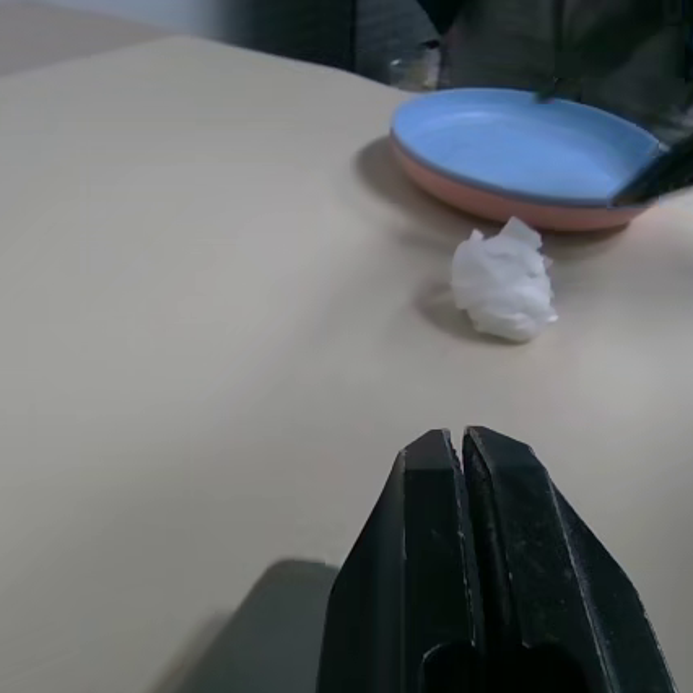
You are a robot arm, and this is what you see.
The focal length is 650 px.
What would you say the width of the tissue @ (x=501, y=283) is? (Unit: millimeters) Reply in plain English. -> The width across the tissue @ (x=501, y=283) works out to 45 millimeters.
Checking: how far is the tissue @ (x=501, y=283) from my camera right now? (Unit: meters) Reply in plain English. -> The camera sees the tissue @ (x=501, y=283) at a depth of 0.289 meters.
